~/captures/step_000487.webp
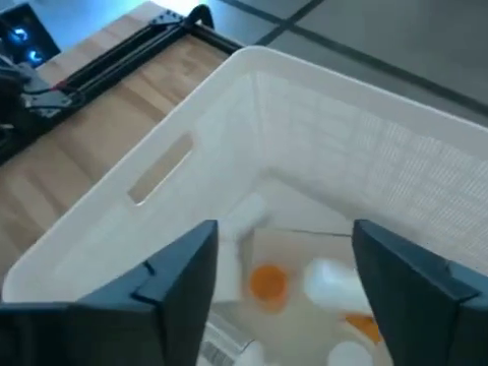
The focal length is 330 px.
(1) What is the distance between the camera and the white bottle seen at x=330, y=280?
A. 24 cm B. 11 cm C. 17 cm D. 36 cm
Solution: D
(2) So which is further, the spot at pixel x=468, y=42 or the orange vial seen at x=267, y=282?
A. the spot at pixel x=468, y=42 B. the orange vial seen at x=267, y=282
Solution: A
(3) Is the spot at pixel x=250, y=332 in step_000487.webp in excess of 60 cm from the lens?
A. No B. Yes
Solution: A
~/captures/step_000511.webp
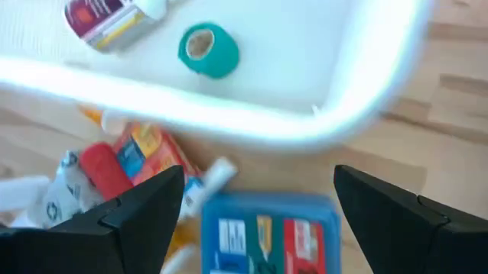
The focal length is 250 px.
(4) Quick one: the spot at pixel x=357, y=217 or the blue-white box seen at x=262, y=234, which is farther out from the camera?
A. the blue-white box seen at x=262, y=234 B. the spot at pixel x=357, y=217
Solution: A
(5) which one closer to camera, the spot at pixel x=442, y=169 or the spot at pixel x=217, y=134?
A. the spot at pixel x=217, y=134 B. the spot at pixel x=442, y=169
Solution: B
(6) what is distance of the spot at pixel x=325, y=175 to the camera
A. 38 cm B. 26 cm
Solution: B
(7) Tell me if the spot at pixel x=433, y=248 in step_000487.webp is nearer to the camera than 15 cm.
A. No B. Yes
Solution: A
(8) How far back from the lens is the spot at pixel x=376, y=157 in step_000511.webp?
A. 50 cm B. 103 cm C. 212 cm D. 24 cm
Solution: D
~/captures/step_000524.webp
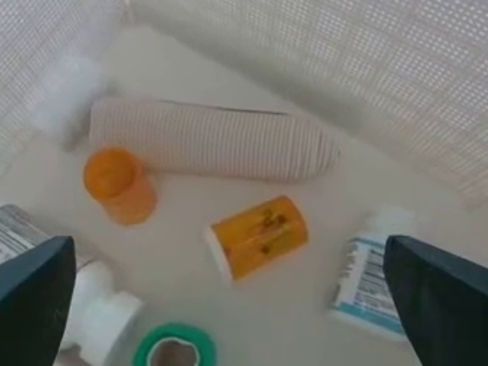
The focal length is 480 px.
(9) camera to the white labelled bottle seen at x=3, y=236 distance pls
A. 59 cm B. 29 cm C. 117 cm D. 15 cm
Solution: B
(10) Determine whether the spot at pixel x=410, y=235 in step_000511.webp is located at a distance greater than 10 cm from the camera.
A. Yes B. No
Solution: B
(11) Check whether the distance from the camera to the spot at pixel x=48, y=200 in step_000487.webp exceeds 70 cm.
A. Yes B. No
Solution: B
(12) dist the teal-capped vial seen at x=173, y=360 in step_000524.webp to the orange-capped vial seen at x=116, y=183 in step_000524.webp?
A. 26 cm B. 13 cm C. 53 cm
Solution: B
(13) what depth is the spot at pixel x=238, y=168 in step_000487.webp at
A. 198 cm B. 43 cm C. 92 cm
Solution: B
